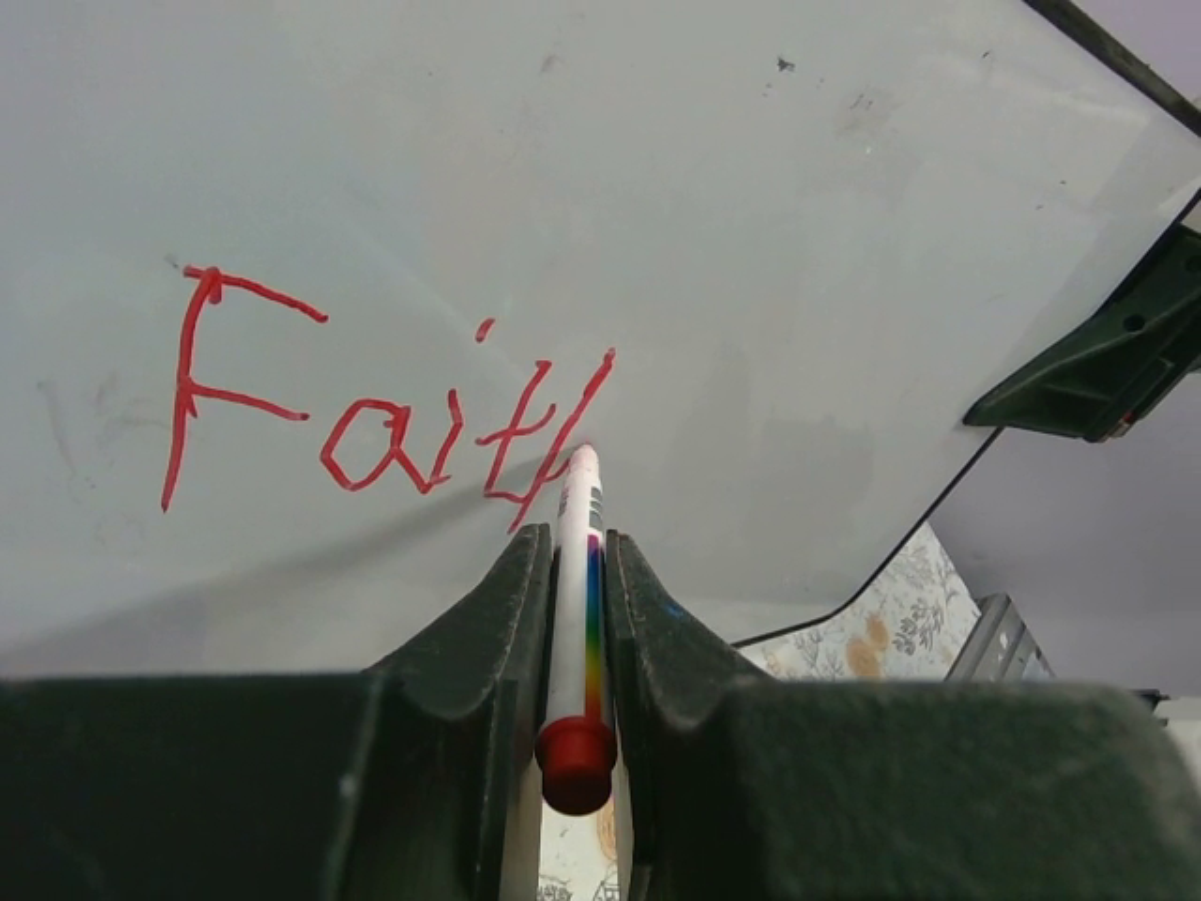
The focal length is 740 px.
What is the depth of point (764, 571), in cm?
34.5
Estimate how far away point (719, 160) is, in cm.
16.9
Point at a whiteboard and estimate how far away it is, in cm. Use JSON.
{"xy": [785, 224], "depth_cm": 19.4}
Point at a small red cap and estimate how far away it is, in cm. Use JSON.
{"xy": [577, 746], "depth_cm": 8.8}
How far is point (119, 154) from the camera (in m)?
0.11
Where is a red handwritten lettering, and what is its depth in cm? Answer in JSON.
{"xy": [211, 280], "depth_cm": 12.9}
